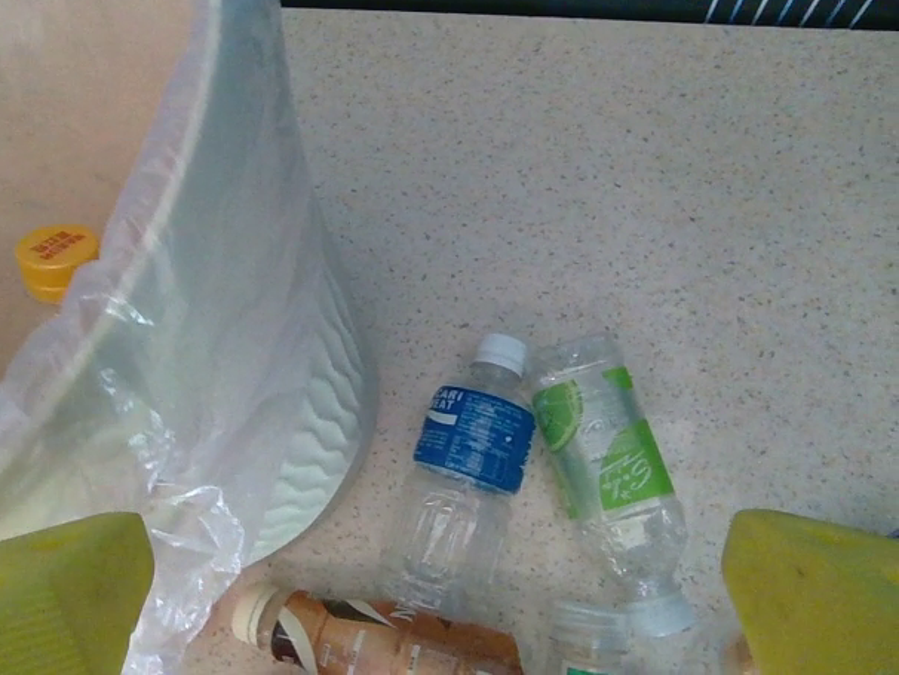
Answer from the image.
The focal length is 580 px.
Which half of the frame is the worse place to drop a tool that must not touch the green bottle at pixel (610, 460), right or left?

right

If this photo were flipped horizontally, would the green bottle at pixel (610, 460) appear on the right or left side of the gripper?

left

